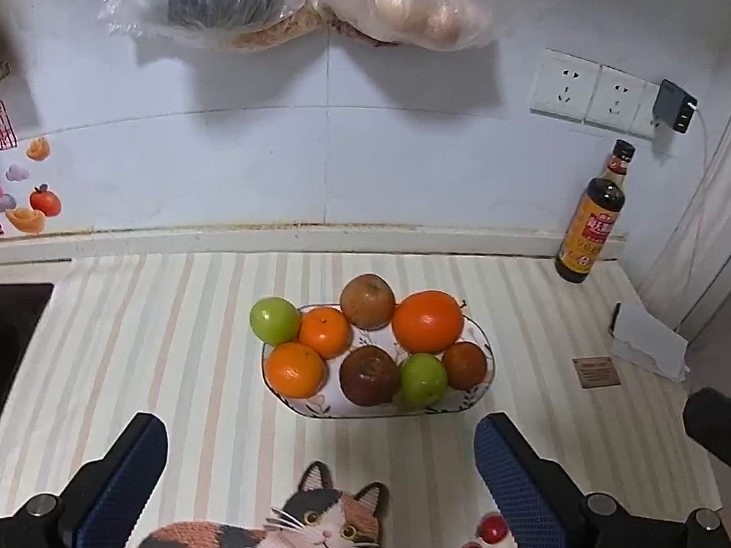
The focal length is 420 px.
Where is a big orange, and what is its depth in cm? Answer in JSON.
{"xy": [294, 370], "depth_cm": 42.5}
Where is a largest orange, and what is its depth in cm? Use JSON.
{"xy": [428, 323], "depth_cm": 45.0}
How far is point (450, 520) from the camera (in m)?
0.370
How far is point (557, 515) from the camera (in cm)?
6.6
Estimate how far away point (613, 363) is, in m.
0.487
